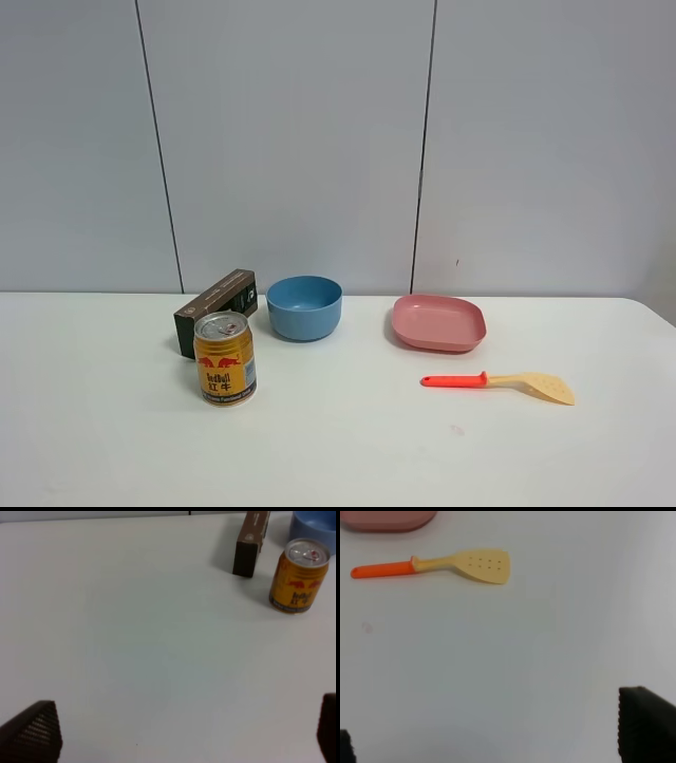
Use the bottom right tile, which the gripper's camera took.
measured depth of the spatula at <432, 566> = 51.3 centimetres.
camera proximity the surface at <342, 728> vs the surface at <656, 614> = The surface at <342, 728>.
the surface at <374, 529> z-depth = 56.9 centimetres.
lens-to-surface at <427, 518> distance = 57.0 centimetres.
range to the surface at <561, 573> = 51.0 centimetres.
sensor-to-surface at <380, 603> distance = 48.7 centimetres.
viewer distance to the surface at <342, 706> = 39.5 centimetres.
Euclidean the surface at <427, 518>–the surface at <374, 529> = 8.6 centimetres.
